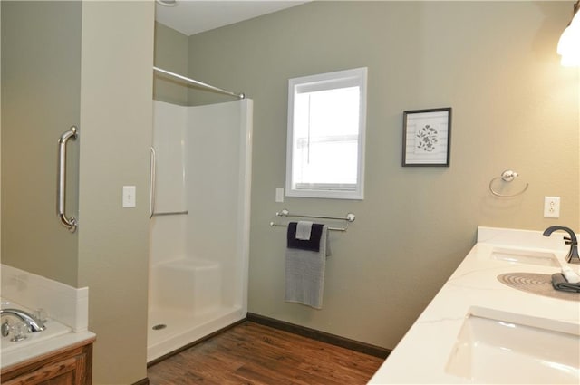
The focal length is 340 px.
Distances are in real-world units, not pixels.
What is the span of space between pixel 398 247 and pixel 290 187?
0.93 meters

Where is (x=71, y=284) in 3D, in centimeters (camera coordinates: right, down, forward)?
(-103, 44, 162)

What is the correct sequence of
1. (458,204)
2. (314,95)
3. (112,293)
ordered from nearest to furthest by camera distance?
1. (112,293)
2. (458,204)
3. (314,95)

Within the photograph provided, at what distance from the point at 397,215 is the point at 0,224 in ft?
7.99

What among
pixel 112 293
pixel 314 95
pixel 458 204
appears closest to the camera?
pixel 112 293

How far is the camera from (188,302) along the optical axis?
291cm

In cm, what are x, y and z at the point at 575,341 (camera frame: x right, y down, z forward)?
(71, 37, 85)

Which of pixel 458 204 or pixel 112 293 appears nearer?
pixel 112 293

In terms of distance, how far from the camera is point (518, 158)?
1949 millimetres

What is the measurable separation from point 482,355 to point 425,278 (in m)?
1.41

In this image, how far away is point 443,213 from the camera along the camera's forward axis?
2158 millimetres

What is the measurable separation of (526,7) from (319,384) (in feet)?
8.05

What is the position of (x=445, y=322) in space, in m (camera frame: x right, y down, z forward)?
(0.39, 0.32, 0.86)

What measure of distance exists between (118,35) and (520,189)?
91.2 inches

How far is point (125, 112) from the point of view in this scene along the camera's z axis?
1.79 m

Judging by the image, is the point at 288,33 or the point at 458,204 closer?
the point at 458,204

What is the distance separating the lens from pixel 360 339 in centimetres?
246

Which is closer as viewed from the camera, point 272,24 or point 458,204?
point 458,204

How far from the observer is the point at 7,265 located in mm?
1959

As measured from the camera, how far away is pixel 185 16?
116 inches

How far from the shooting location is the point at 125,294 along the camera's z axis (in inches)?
72.1

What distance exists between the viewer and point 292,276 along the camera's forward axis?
2543 mm

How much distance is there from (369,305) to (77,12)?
7.82 feet
